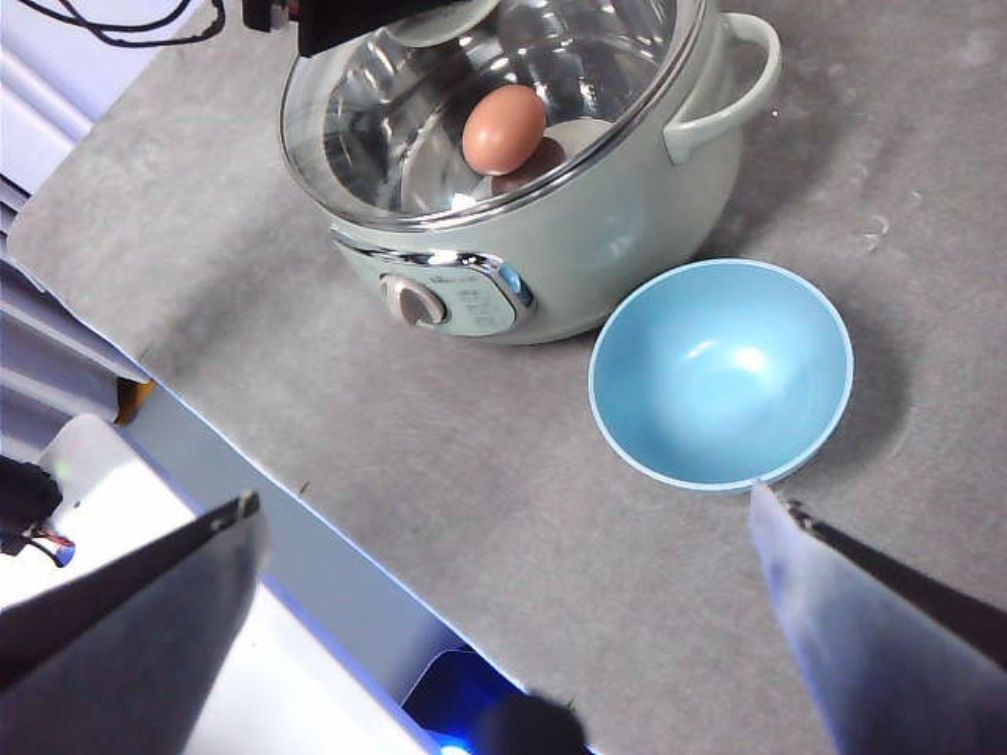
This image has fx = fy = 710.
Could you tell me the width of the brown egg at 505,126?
The breadth of the brown egg at 505,126 is about 5.8 centimetres.

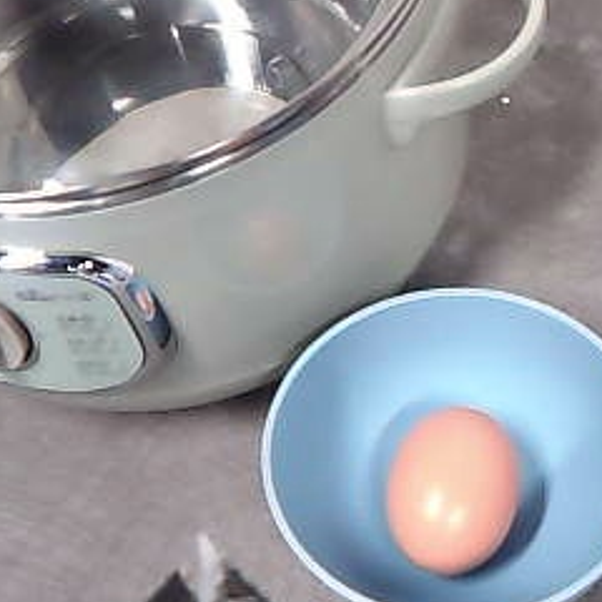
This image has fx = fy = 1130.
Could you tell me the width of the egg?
The breadth of the egg is about 4.2 centimetres.

